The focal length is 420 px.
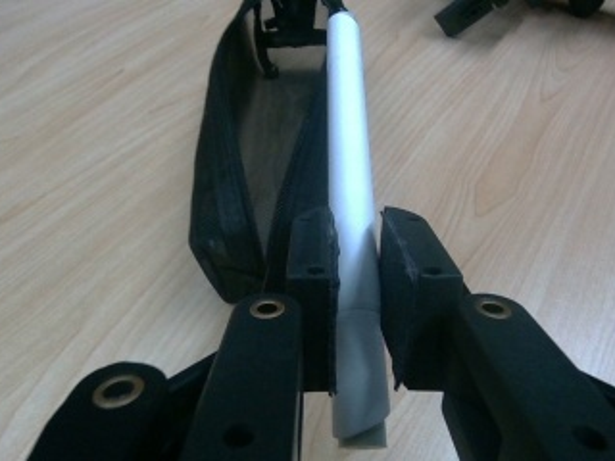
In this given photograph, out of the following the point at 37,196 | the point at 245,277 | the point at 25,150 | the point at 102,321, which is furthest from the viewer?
the point at 25,150

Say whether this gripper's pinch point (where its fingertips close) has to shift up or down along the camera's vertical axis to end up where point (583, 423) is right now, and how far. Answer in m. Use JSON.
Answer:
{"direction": "down", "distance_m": 0.017}

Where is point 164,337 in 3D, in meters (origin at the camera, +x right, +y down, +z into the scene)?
(-0.067, 0.050, 0.197)

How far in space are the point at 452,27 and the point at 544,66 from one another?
7.9 cm

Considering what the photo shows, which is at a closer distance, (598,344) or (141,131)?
(598,344)

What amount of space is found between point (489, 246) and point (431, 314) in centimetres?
16.5

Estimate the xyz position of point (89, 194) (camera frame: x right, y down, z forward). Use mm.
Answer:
(-130, -21, 249)

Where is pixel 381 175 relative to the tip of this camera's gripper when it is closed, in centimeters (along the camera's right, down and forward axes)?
(3.3, -4.0, 14.2)

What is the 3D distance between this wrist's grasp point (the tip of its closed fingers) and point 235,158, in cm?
8.1

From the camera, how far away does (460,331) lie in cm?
7.1

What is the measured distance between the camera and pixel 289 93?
302mm

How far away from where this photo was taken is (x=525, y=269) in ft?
0.705

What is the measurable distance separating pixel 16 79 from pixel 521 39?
40.6 centimetres

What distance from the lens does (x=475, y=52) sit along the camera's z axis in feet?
1.092

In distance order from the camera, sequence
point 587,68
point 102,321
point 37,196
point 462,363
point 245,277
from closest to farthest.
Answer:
point 462,363
point 245,277
point 102,321
point 37,196
point 587,68

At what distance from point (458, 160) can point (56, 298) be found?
24.1 centimetres

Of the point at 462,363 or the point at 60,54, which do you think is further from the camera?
the point at 60,54

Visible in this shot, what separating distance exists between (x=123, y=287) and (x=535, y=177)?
245mm

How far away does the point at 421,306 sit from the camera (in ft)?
0.251

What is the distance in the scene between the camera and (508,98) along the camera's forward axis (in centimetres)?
29.7

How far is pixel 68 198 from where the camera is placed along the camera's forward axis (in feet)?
0.814

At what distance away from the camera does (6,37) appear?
355 mm

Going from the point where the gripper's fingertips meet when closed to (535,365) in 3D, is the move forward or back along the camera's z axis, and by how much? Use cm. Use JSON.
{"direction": "back", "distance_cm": 5.4}

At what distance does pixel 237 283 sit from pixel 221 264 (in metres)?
0.016

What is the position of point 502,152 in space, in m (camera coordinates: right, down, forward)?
(0.126, -0.050, 0.265)

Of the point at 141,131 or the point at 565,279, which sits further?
the point at 141,131

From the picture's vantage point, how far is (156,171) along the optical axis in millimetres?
260
